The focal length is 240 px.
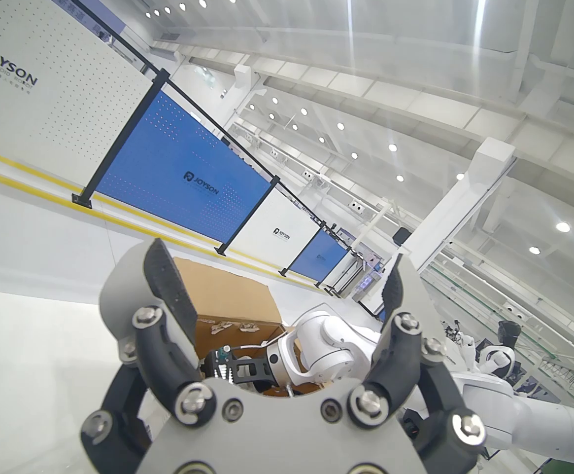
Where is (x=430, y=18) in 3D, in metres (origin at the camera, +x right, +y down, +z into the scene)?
(3.310, -5.043, 5.180)

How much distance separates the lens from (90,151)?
164.2 cm

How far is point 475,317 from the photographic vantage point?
7.73 m

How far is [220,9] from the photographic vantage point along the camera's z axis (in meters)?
8.40

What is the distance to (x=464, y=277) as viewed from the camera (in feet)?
26.59

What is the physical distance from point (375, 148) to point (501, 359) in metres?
8.26

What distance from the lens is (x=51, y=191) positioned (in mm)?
1583

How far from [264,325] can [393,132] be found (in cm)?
920.6

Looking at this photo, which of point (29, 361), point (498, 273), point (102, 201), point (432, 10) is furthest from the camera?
point (498, 273)

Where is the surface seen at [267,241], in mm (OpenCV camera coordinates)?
(-272, 69, 3310)

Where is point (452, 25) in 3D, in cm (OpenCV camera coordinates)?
(371.8, -477.6, 500.8)

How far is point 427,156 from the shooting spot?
777.5 cm

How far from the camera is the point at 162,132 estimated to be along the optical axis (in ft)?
6.08

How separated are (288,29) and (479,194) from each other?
7.90m

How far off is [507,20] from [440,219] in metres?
4.55

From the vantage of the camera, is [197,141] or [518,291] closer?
[197,141]

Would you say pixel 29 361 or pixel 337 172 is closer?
pixel 29 361

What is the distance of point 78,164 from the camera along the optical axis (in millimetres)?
1640

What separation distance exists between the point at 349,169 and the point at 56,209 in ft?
30.35

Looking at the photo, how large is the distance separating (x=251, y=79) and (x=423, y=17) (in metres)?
6.54

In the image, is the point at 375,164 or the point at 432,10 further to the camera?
the point at 375,164

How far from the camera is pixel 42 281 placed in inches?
41.90

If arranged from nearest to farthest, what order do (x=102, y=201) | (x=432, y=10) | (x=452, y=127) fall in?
(x=102, y=201) < (x=432, y=10) < (x=452, y=127)
